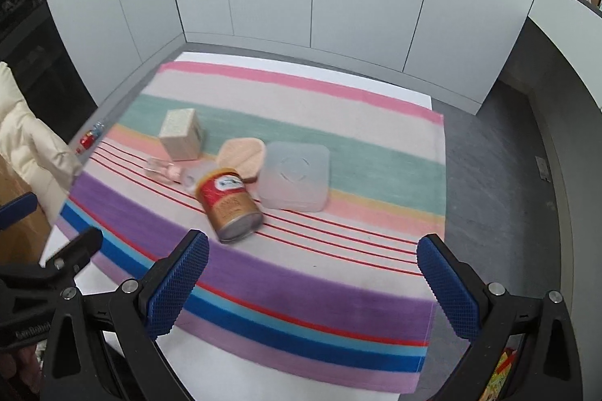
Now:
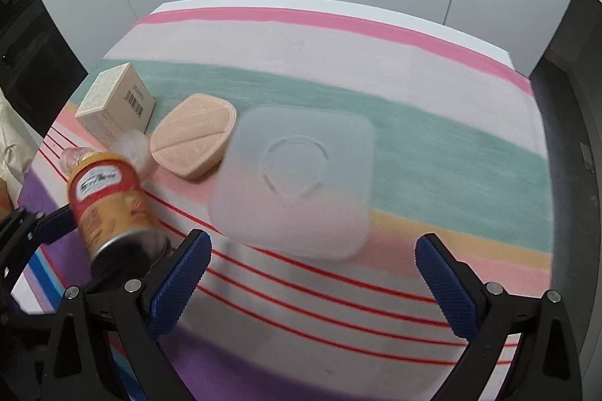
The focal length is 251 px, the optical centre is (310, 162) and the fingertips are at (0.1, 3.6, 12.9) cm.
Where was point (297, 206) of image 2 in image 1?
[296, 185]
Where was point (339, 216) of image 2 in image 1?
[314, 189]
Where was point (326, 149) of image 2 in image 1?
[308, 161]
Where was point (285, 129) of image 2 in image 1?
[288, 152]
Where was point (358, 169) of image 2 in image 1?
[323, 169]
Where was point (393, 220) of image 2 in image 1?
[341, 193]
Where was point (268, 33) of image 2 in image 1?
[272, 93]
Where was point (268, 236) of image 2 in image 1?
[285, 200]
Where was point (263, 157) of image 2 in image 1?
[279, 165]
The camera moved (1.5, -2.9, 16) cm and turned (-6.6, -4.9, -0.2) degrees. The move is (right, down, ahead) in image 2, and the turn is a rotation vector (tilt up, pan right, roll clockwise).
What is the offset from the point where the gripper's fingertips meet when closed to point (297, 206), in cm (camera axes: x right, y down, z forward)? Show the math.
In image 1: (296, 185)
Lens distortion: small
Corrected for the turn = (296, 185) rotated by (6.6, 4.9, 0.2) degrees = (317, 156)
Parallax in y = 156 - 206 = -50 px
Pixels from centre = 156 - 162 = -6 px
Depth = (focal length * move down - pixels from centre * move ahead) / parallax = (251 * (-2.9) - (-6) * 16) / (-50) = (-727.9 - (-96)) / (-50) = -631.9 / (-50) = 12.6 cm
Right of the camera = (x - centre x) * depth / focal length = (297 - 310) * 12.6 / 251 = -0.7 cm
Down from the camera = (y - centre y) * depth / focal length = (206 - 162) * 12.6 / 251 = 2.2 cm
Offset = (right, down, depth) - fingertips = (-0.7, 2.2, 12.6) - (0.1, 3.6, 12.9) = (-0.8, -1.4, -0.3) cm
Between the fingers? maybe
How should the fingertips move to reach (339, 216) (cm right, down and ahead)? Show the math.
In image 1: (314, 189)
Lens distortion: small
Corrected for the turn = (314, 189) rotated by (6.6, 4.9, 0.2) degrees = (335, 160)
Parallax in y = 160 - 216 = -56 px
Pixels from centre = 160 - 162 = -2 px
Depth = (focal length * move down - pixels from centre * move ahead) / parallax = (251 * (-2.9) - (-2) * 16) / (-56) = (-727.9 - (-32)) / (-56) = -695.9 / (-56) = 12.4 cm
Right of the camera = (x - centre x) * depth / focal length = (339 - 310) * 12.4 / 251 = 1.4 cm
Down from the camera = (y - centre y) * depth / focal length = (216 - 162) * 12.4 / 251 = 2.7 cm
Offset = (right, down, depth) - fingertips = (1.4, 2.7, 12.4) - (0.1, 3.6, 12.9) = (1.3, -0.9, -0.5) cm
Between the fingers? maybe
